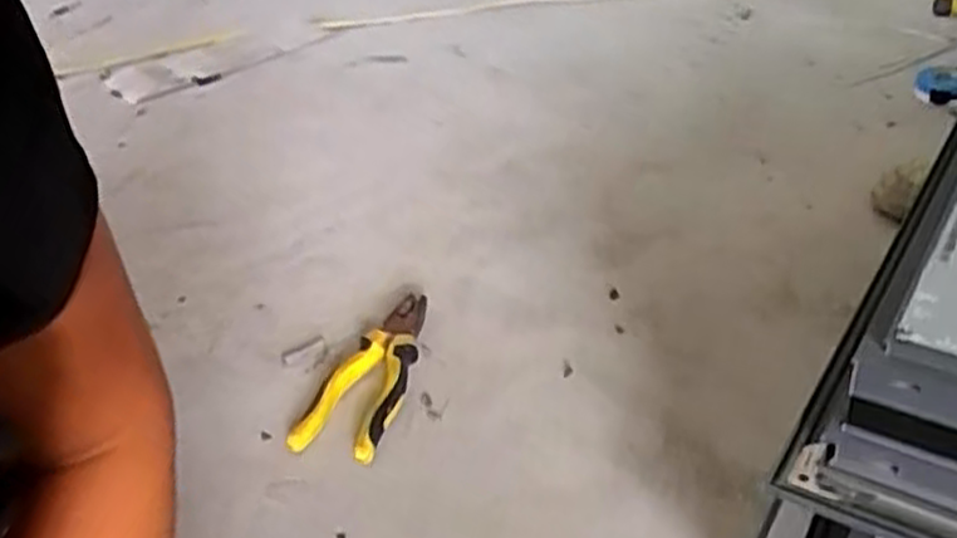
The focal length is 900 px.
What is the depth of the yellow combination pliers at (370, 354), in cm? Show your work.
Edge pixels: (412, 293), (299, 453)
True size across the view ≈ 15.9 cm
Size in the image = √((412 - 299)² + (453 - 293)²) = 196 px
Depth = focal length × true size / size in the image = 900 × 15.9 / 196 = 73.0 cm
